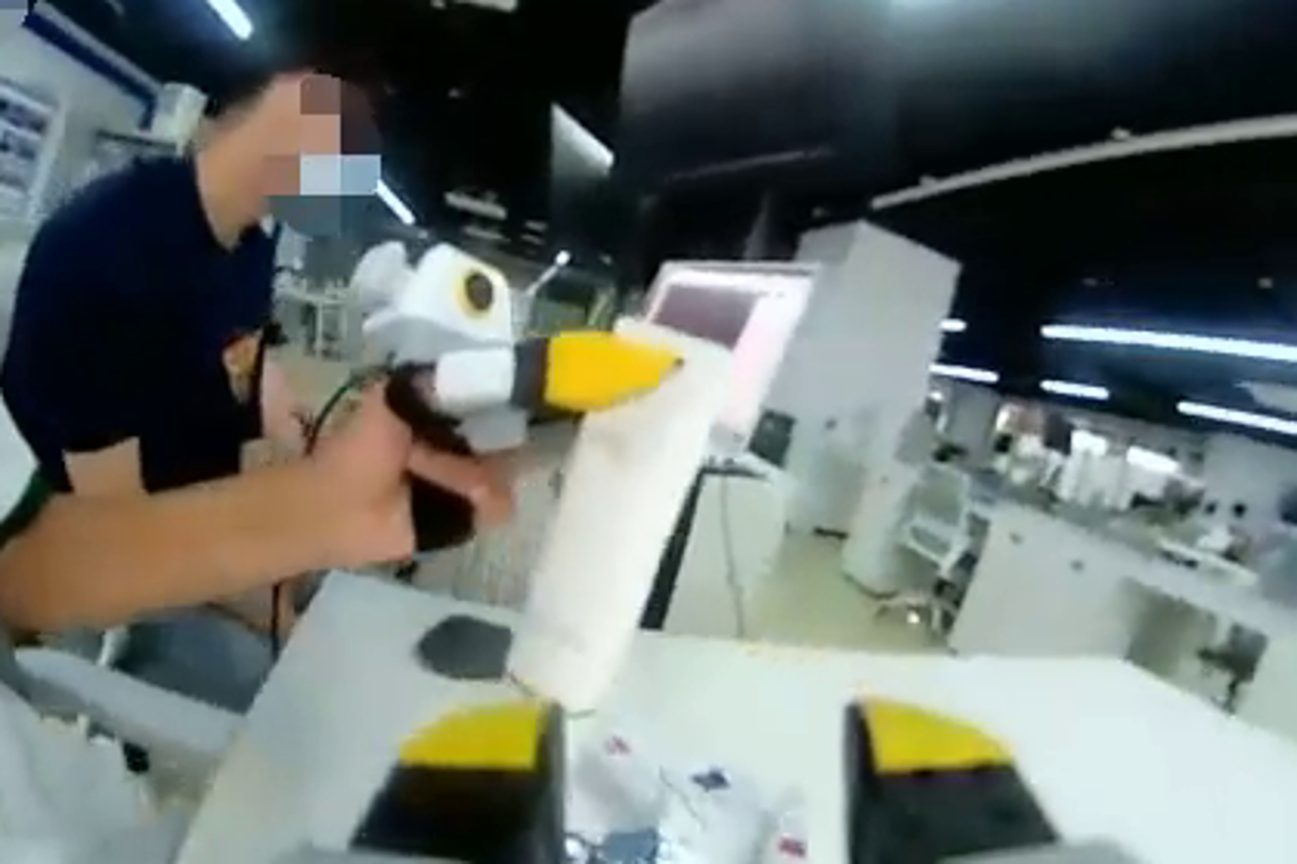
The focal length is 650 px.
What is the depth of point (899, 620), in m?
3.409
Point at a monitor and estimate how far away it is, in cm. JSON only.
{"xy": [741, 305], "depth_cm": 83.9}
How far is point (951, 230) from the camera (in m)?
4.614
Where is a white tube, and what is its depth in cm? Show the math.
Location: (636, 453)
Opposite edges: (561, 499), (666, 537)
Span in the image = √((666 - 561)² + (537 - 499)²) = 112 px
Real span ≈ 4.3 cm
Depth = focal length · real span / span in the image = 650 · 4.3 / 112 = 25.0 cm
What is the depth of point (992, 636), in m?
2.726
